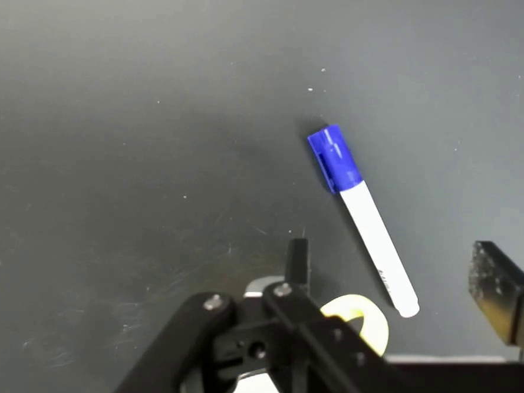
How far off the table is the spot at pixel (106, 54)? 0.0 cm
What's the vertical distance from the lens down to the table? 25.6 cm
